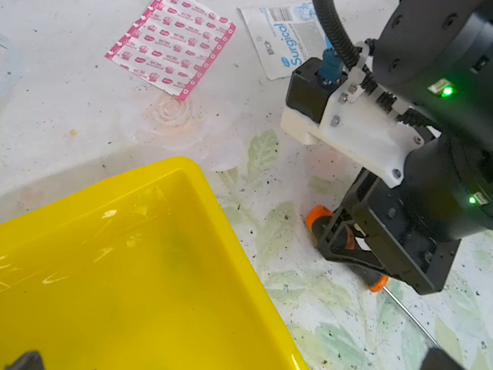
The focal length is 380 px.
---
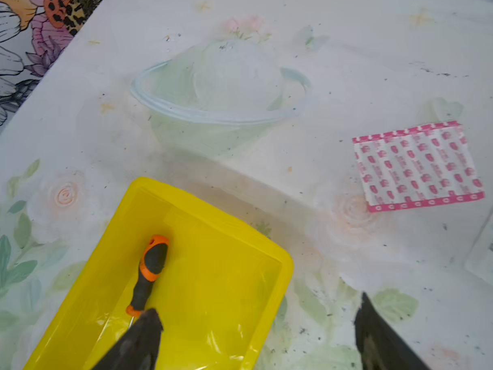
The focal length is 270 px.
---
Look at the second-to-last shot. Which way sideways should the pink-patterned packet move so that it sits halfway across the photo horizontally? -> Right
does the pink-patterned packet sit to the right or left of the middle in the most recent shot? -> Right
